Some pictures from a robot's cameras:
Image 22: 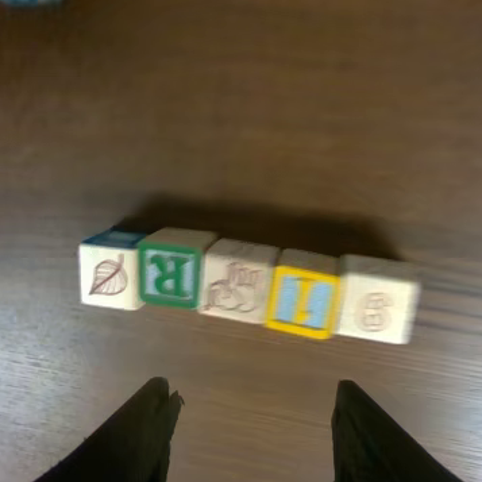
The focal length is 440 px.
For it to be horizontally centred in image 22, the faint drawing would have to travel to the right.
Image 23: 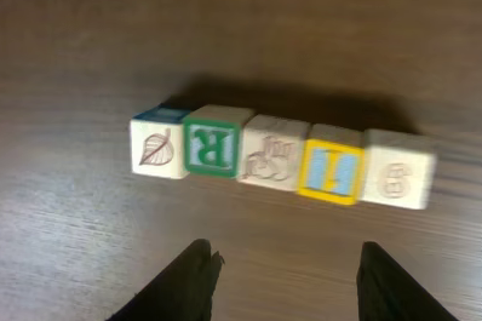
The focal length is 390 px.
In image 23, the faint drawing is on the left.
